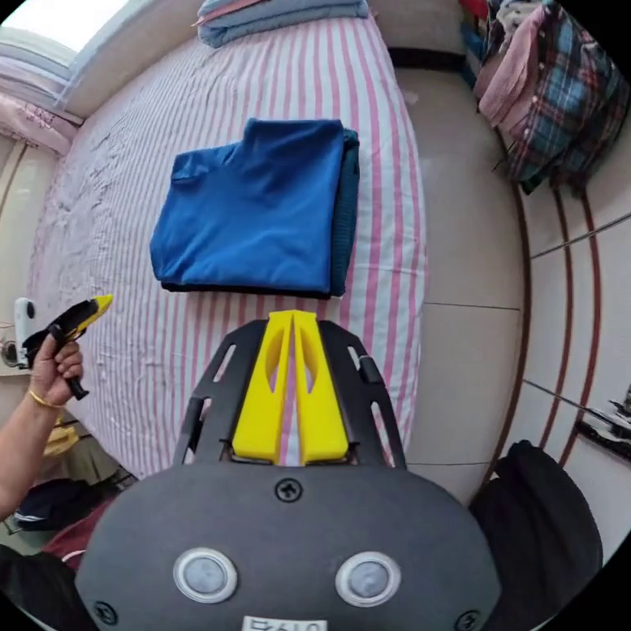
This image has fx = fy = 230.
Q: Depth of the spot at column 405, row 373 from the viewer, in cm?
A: 28 centimetres
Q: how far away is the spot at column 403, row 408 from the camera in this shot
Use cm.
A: 28 centimetres
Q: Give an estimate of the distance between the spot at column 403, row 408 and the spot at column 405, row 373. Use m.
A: 0.05 metres
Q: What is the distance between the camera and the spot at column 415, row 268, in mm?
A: 278 millimetres
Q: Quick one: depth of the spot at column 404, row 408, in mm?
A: 283 millimetres
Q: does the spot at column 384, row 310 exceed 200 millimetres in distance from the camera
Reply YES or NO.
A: YES
